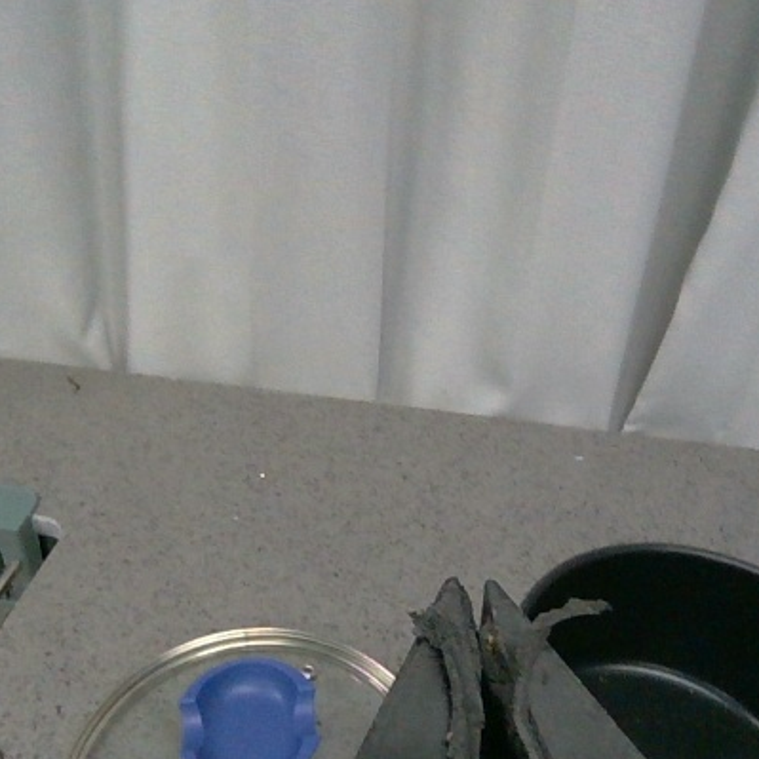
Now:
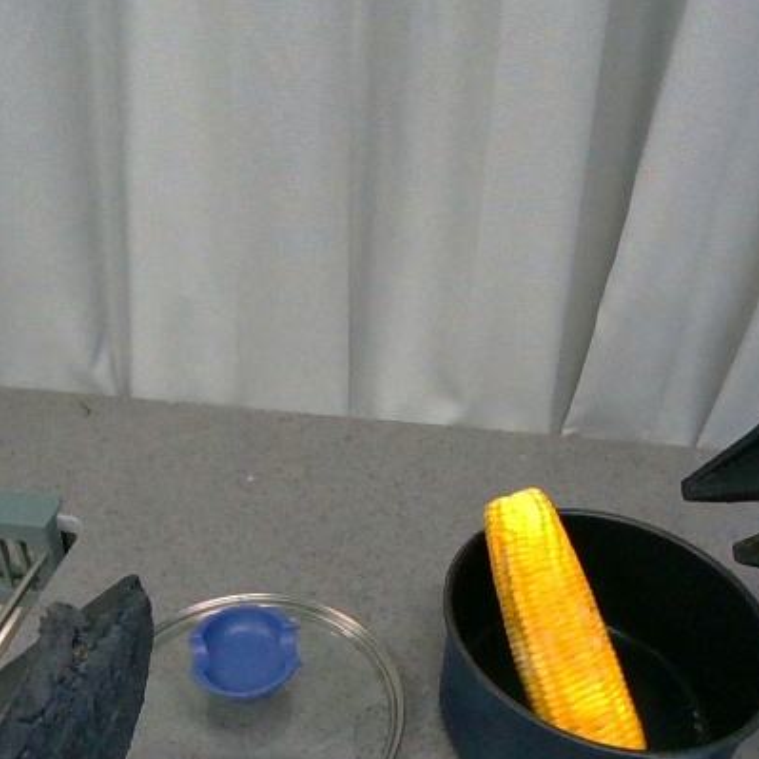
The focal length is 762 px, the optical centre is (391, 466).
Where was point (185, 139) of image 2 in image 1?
[193, 66]
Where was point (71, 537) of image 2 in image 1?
[49, 541]
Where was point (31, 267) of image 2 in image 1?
[11, 217]
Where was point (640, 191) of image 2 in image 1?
[746, 145]
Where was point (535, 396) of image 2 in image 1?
[595, 387]
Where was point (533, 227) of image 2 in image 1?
[610, 186]
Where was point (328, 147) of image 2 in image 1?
[366, 80]
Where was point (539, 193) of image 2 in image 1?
[621, 144]
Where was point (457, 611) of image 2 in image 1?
hidden
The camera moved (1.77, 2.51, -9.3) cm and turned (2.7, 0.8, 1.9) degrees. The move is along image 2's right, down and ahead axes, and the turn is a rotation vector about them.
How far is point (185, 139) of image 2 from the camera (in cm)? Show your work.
In image 1: (193, 66)
Lens distortion: small
Without the rotation = (193, 66) rotated by (-2.7, -0.8, -1.9) degrees = (174, 116)
Shift in y = 116 - 139 = -23 px
Pixels from centre = 116 - 466 = -350 px
Depth = (focal length * move down - pixels from centre * move ahead) / shift = (762 * 2.51 - (-350) * (-9.3)) / (-23) = (1912.62 - 3255) / (-23) = -1342.38 / (-23) = 58.4 cm
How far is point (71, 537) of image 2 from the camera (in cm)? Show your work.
In image 1: (49, 541)
Lens distortion: small
Without the rotation = (49, 541) rotated by (-2.7, -0.8, -1.9) degrees = (37, 590)
Shift in y = 590 - 537 = 53 px
Pixels from centre = 590 - 466 = 124 px
Depth = (focal length * move down - pixels from centre * move ahead) / shift = (762 * 2.51 - 124 * (-9.3)) / 53 = (1912.62 - (-1153.2)) / 53 = 3065.82 / 53 = 57.8 cm
